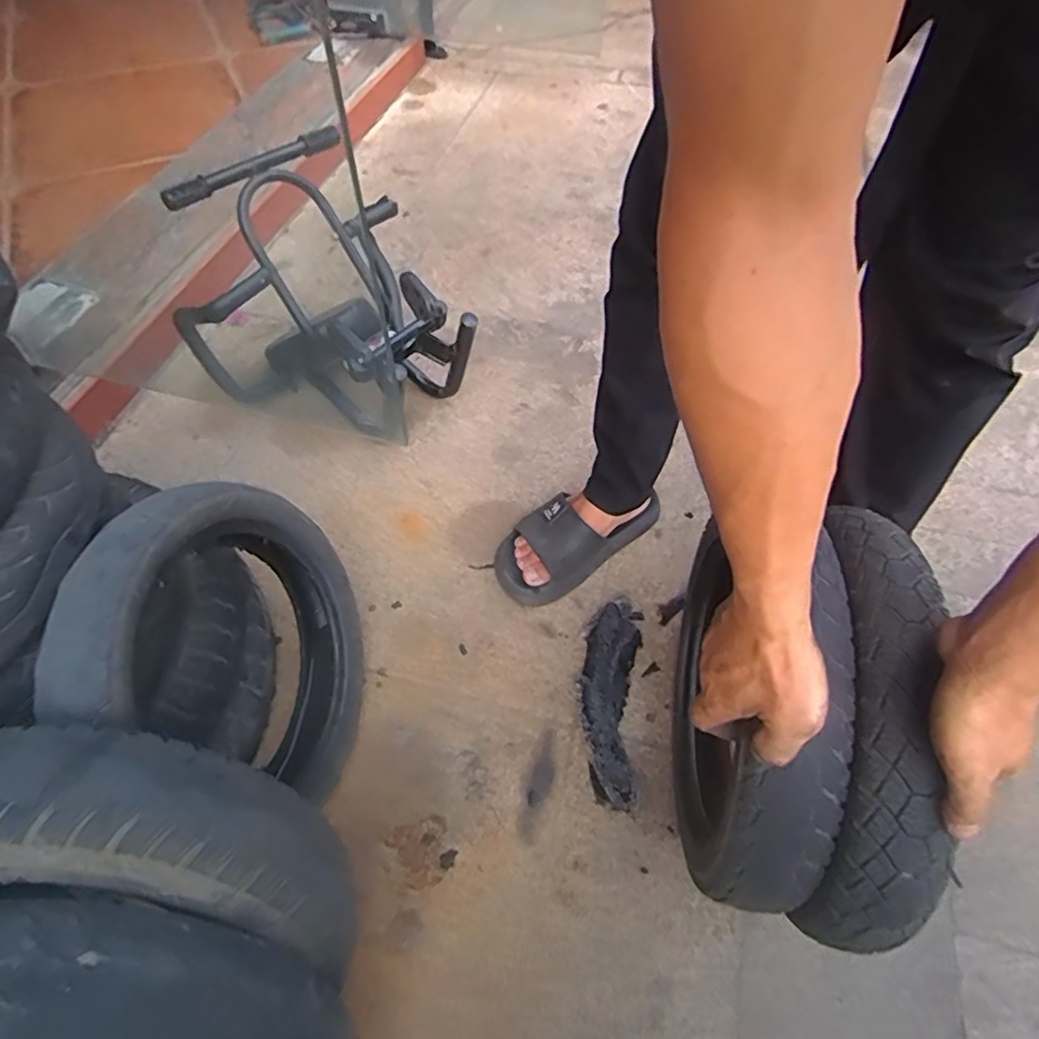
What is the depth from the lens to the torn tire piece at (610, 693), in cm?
74.6
